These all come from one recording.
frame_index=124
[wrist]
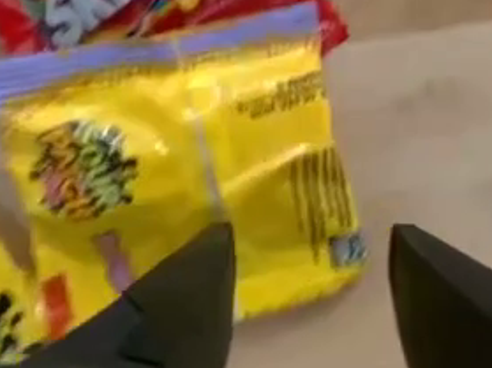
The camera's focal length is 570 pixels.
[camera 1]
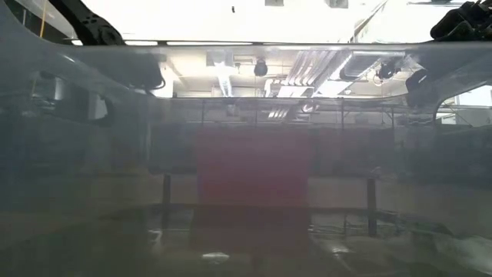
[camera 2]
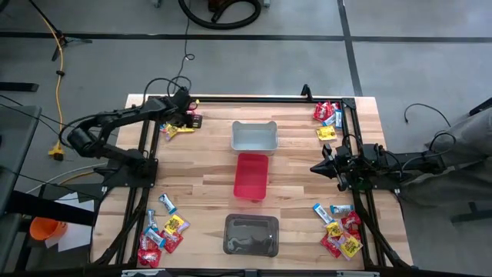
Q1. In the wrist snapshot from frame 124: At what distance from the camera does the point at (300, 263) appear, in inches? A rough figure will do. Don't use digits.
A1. Six inches

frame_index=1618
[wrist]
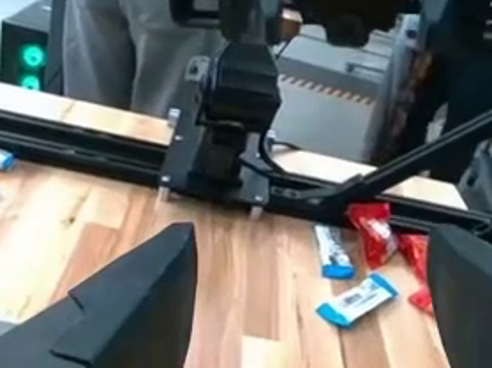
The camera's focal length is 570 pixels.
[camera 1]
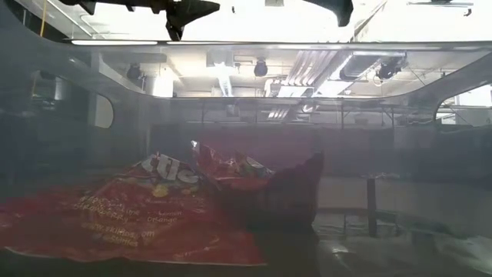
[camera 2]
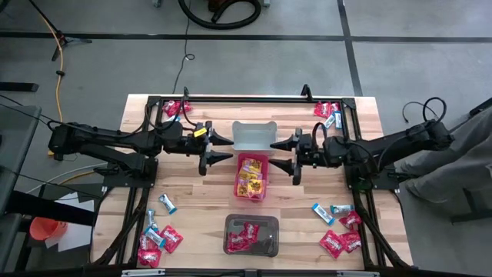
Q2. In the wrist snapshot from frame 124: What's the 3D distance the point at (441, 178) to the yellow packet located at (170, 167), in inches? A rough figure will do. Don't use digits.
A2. Three inches

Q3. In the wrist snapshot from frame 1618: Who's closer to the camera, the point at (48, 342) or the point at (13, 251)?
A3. The point at (48, 342)

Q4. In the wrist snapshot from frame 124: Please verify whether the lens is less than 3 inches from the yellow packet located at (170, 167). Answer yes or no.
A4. No

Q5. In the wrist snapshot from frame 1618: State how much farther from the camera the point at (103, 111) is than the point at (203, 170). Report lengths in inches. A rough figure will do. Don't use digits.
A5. Five inches

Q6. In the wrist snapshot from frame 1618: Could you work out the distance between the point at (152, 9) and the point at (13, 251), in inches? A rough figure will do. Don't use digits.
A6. Twenty inches

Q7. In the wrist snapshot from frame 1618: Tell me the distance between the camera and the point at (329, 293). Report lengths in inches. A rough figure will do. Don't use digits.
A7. Twenty-three inches

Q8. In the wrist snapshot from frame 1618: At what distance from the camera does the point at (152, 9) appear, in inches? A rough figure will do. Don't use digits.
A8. Thirty-five inches

